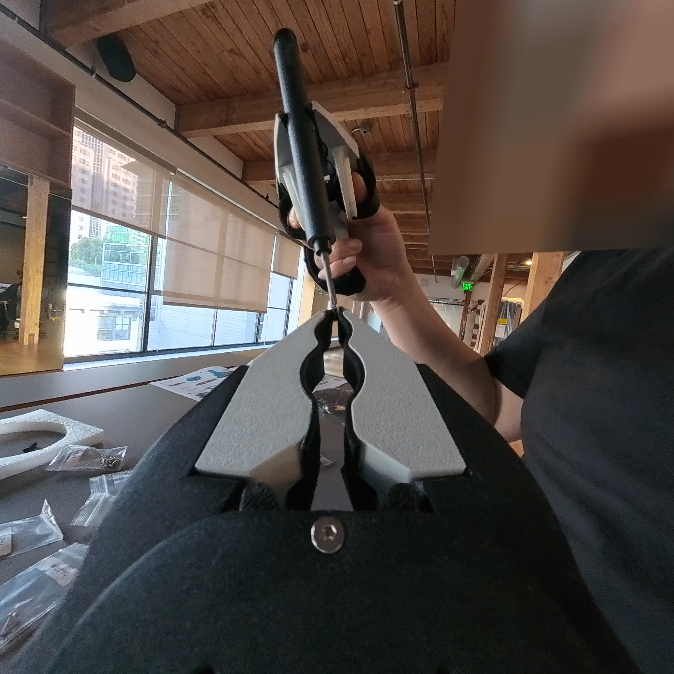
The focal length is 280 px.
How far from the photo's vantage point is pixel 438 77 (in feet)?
7.82

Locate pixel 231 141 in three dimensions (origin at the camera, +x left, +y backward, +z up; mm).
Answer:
(1493, -4002, 2760)

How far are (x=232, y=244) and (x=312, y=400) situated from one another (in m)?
5.22

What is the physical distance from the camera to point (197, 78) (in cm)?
294.1

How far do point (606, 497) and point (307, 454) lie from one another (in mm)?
241

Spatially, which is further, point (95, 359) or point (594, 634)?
point (95, 359)

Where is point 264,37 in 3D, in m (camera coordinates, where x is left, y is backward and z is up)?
(0.605, -2.370, 2.514)

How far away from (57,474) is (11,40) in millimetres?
3756

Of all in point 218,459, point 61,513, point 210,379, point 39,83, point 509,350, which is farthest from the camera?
point 39,83

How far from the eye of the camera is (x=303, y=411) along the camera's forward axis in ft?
0.26

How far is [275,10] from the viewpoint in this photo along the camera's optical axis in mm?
2144

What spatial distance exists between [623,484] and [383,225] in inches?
10.45

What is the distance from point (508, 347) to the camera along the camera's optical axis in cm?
36.9

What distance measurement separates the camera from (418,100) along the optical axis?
2470 mm

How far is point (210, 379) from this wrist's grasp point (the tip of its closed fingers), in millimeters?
588

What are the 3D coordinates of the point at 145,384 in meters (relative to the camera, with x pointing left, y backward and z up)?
(0.396, -0.583, -0.098)

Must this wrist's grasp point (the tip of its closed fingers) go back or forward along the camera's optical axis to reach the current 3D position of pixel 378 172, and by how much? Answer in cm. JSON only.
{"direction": "forward", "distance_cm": 360.6}

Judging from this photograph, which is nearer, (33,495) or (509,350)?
(33,495)

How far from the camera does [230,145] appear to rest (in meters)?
4.14

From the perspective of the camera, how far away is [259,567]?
0.05 m

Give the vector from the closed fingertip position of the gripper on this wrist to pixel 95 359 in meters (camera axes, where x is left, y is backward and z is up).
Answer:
(2.803, -3.127, -0.281)

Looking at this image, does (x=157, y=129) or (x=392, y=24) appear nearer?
(x=392, y=24)

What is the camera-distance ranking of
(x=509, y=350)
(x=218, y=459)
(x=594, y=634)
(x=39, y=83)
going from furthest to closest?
1. (x=39, y=83)
2. (x=509, y=350)
3. (x=218, y=459)
4. (x=594, y=634)

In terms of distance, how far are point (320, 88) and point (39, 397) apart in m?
3.44

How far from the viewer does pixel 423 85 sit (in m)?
2.44

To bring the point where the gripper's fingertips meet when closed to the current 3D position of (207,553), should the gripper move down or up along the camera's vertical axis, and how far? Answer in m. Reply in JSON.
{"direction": "down", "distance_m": 0.051}

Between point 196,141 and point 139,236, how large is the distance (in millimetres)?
1473
